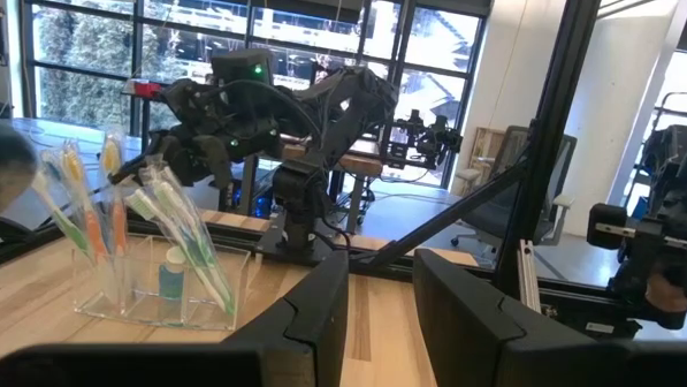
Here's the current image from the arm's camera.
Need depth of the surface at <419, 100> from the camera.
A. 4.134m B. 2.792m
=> A. 4.134m
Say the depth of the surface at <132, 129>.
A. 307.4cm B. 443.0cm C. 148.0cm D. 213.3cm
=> B. 443.0cm
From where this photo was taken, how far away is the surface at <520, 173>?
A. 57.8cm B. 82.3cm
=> A. 57.8cm
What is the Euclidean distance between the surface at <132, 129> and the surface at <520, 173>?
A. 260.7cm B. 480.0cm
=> B. 480.0cm
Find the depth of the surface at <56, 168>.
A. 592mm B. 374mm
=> B. 374mm
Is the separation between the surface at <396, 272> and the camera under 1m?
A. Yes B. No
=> A. Yes
